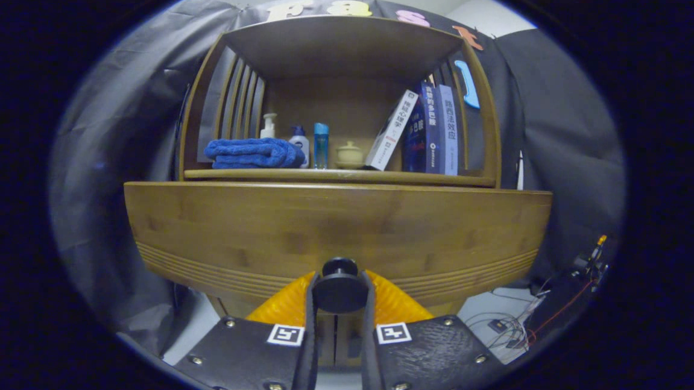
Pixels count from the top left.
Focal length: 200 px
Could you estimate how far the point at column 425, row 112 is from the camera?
404 mm
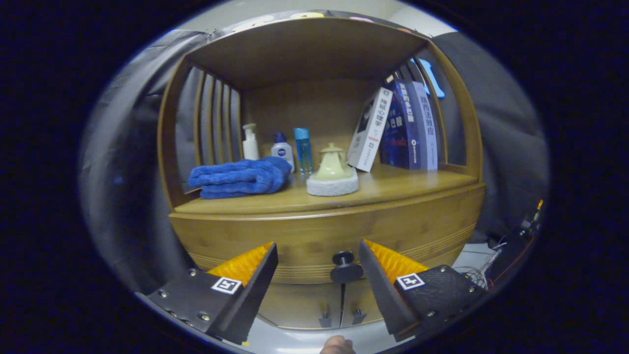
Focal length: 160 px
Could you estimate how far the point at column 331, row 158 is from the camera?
227 mm
